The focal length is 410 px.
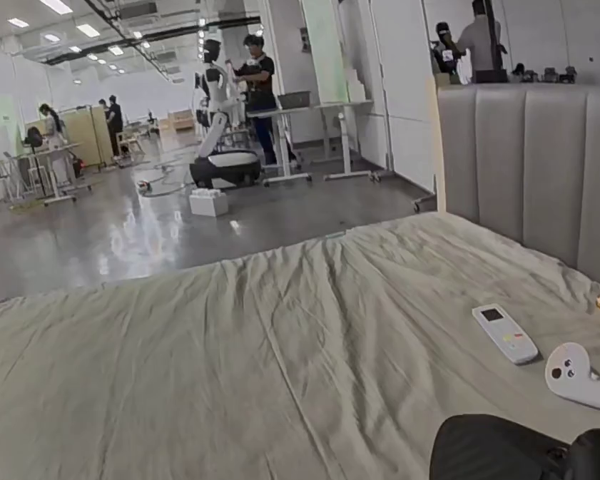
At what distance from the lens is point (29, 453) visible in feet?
1.29

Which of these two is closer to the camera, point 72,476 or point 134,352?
point 72,476

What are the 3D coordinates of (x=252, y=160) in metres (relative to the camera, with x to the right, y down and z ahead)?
(-0.457, -0.778, 3.917)

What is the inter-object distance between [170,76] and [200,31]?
1.01 m

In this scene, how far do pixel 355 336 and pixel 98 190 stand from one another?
5231 mm

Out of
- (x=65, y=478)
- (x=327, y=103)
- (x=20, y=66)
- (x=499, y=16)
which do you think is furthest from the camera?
(x=499, y=16)

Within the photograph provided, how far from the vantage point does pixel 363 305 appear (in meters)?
0.72

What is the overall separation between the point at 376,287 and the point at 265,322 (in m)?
0.23

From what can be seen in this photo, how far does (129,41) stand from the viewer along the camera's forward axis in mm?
6116

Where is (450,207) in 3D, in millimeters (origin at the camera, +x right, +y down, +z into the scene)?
(420, -87, 1088)

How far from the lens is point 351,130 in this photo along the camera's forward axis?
4495 millimetres

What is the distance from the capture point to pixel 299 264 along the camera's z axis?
915mm

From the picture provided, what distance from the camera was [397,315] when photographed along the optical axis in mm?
679

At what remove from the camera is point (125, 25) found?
627.6 cm

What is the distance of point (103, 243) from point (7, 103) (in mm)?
5123

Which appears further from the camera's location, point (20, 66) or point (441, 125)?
point (20, 66)

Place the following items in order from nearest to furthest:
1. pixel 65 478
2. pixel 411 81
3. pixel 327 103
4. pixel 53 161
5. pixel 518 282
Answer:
pixel 65 478
pixel 518 282
pixel 411 81
pixel 327 103
pixel 53 161

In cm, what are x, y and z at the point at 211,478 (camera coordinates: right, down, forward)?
(-8.5, 26.4, 39.1)

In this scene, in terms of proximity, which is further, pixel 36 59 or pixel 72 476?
pixel 36 59

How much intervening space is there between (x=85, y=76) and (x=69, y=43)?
770mm

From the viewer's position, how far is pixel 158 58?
6.32m

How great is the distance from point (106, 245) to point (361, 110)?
2.76 m

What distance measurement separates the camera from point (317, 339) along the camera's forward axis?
64.2 centimetres
